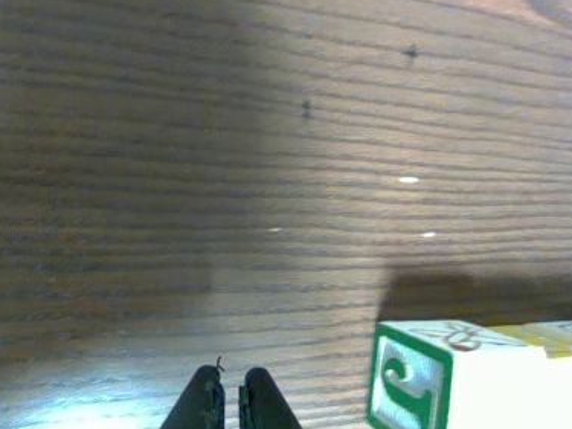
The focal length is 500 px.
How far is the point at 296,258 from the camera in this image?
130mm

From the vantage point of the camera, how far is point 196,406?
0.074m

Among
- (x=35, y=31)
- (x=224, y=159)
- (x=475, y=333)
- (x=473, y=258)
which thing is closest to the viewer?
(x=35, y=31)

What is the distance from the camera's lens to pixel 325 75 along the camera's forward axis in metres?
0.132

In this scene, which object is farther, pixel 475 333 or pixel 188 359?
pixel 475 333

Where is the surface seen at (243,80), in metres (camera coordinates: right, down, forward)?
(-0.011, -0.033, 0.121)

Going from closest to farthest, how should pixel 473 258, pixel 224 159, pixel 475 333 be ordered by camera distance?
pixel 224 159
pixel 475 333
pixel 473 258

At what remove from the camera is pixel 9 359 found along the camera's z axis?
9.8 cm

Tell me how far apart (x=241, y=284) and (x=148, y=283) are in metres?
0.024

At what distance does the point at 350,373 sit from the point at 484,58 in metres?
0.103

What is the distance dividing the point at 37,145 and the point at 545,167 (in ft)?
0.516

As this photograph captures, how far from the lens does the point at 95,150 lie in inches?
4.12

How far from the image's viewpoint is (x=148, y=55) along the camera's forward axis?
0.109 metres

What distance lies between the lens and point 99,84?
0.104 m

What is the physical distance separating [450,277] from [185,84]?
0.321ft

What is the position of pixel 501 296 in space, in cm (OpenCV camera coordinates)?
(6.9, 2.7, 16.7)

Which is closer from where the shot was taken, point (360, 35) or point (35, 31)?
point (35, 31)

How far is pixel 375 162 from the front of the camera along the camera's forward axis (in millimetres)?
141

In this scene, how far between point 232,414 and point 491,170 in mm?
108

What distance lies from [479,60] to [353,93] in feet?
0.158

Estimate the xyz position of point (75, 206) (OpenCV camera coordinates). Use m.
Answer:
(-0.046, -0.002, 0.103)

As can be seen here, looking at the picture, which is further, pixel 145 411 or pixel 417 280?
pixel 417 280

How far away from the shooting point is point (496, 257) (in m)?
0.166
